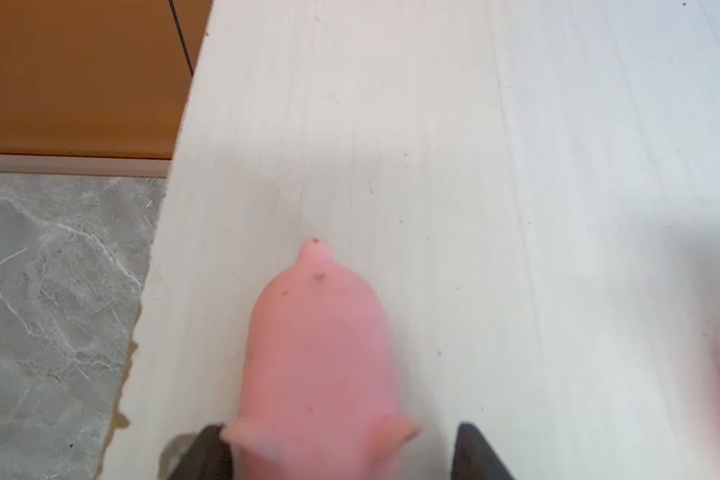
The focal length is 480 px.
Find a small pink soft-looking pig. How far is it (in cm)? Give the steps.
Pixel: (321, 429)
Opposite edges: (243, 377), (412, 420)
Apparent size = sqrt((412 - 243)**2 + (420 - 377)**2) = 174 px
Real size ~ 3.0 cm
Depth = focal length * real size / apparent size = 480 * 3.0 / 174 = 8.3 cm
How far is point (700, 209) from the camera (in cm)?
13.3
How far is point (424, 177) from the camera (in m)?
0.135
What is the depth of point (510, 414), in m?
0.105
